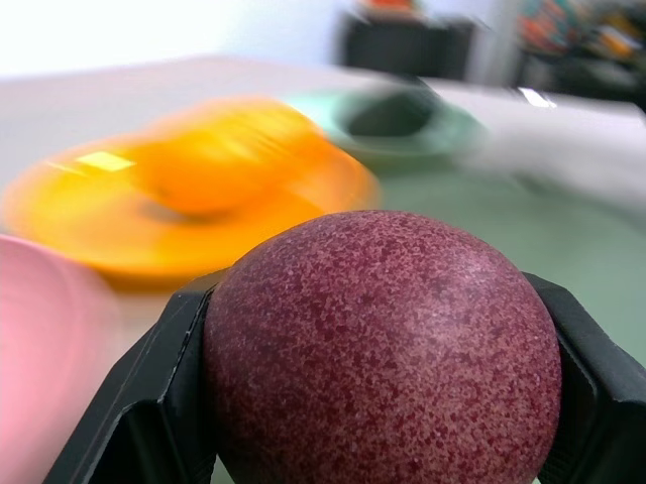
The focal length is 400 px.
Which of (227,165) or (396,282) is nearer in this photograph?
(396,282)

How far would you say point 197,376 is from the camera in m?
0.067

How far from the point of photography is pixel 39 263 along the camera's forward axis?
0.169 m

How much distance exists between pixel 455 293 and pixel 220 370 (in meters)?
0.039

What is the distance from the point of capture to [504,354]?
0.059 m

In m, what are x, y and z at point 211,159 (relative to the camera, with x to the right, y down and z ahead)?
(-0.059, -0.045, 0.210)

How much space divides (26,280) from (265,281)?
0.154m

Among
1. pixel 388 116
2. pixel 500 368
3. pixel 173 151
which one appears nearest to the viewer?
pixel 500 368

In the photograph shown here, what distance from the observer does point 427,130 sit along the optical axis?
35.9 cm

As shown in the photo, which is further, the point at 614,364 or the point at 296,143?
the point at 296,143

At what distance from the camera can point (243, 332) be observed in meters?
0.063

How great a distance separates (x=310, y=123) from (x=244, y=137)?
0.173 feet

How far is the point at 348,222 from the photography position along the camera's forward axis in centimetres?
7.3

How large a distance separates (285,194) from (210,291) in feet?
0.580

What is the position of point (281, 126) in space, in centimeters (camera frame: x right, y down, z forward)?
(-2.5, -7.1, 23.9)

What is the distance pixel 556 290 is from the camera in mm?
77

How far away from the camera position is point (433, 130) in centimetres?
36.5

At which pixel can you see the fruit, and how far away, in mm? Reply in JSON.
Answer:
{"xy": [385, 343], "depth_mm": 58}
